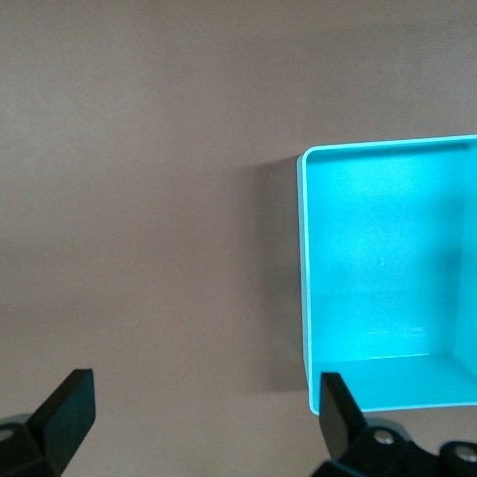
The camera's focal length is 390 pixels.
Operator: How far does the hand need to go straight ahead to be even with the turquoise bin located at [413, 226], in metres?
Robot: 0.356 m
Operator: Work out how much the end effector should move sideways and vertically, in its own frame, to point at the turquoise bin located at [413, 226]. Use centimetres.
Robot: Right 25.3 cm, up 3.7 cm
